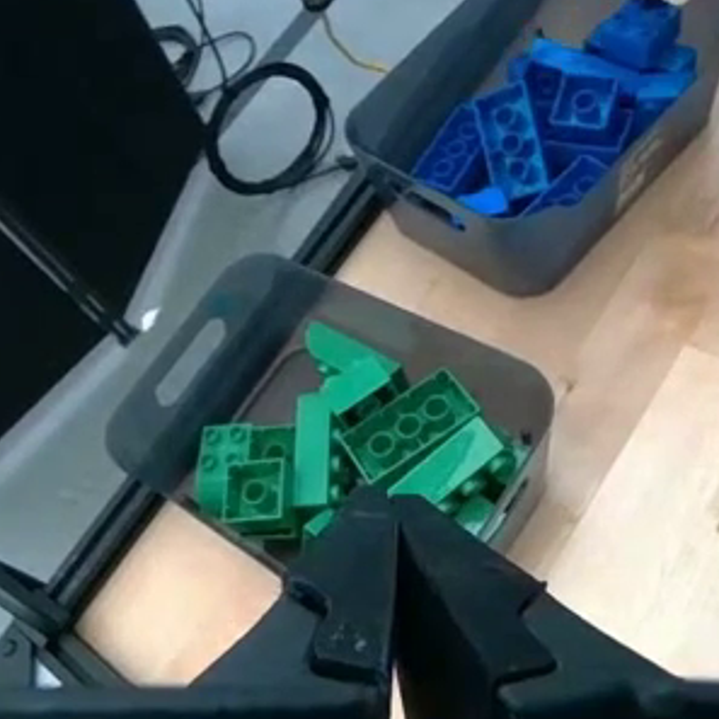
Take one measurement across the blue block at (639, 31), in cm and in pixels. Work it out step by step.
Real span ~ 3.9 cm
Edge pixels: (610, 17), (671, 47)
Span in the image = sqrt((671 - 610)**2 + (47 - 17)**2) = 68 px
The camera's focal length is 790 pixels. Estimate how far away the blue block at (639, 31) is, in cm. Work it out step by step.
Depth = focal length * real span / span in the image = 790 * 3.9 / 68 = 45.3 cm
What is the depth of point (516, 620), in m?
0.069
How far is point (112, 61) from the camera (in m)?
1.530
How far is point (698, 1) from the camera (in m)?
0.432
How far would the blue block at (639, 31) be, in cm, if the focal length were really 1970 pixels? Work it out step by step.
Depth = focal length * real span / span in the image = 1970 * 3.9 / 68 = 113.0 cm
